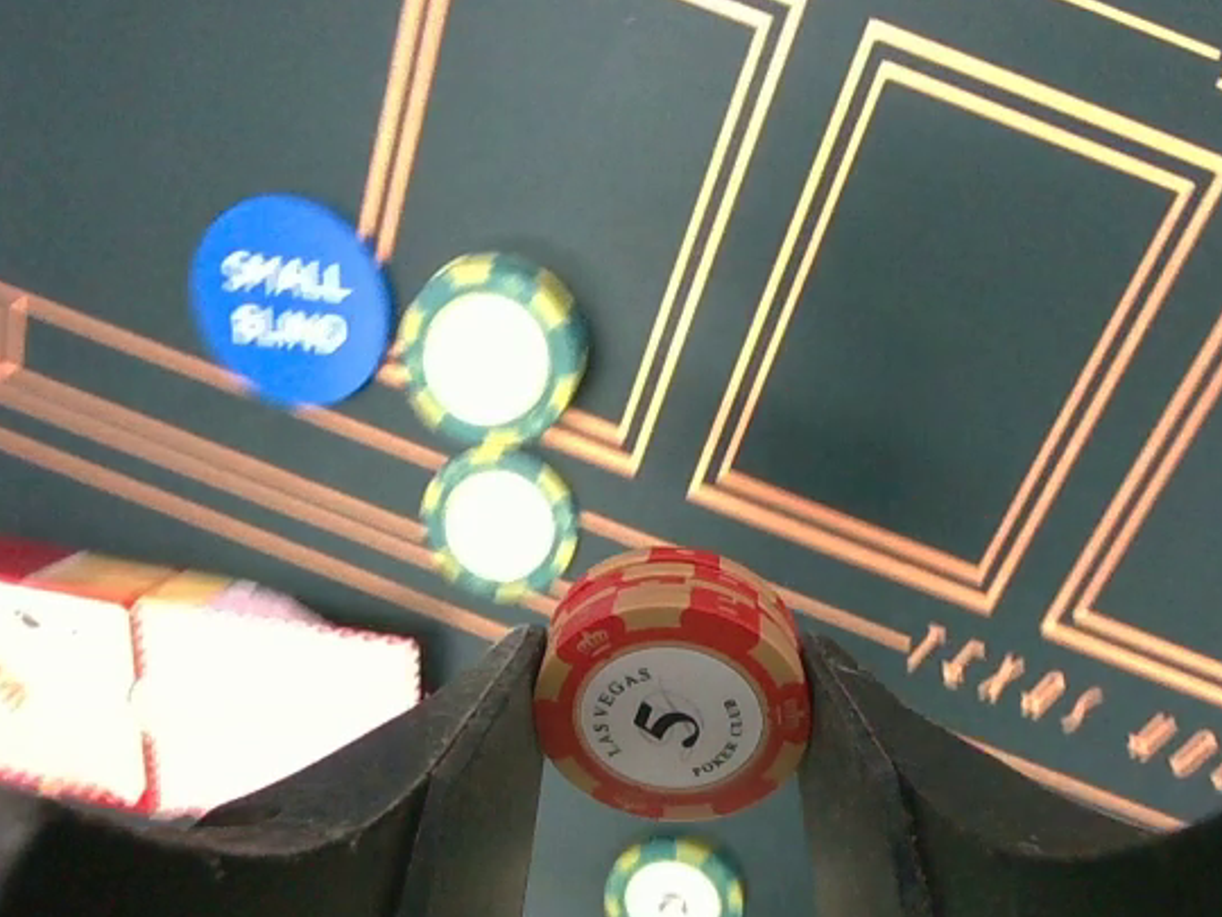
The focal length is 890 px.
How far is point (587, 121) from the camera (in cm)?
18.9
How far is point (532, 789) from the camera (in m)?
0.130
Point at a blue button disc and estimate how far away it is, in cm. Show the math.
Position in the image: (290, 293)
Edge pixels: (206, 231), (377, 368)
Size in the image = sqrt((377 - 206)^2 + (368 - 231)^2) = 219 px
Real size ≈ 5.0 cm
Depth = focal length * real size / size in the image = 890 * 5.0 / 219 = 20.3 cm
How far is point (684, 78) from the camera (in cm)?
18.4
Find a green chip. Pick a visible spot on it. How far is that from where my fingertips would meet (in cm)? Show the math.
Where the fingertips would meet: at (672, 646), depth ≈ 14.9 cm
Green chip: at (673, 893), depth ≈ 25.2 cm
Forward = object depth - fingertip depth = 25.2 - 14.9 = 10.3 cm
Right of the fingertips ≈ -0.2 cm
Down from the fingertips ≈ 8.3 cm
Straight-line distance = sqrt(forward^2 + right^2 + down^2) = sqrt(10.3^2 + (-0.2)^2 + 8.3^2) = 13.2 cm
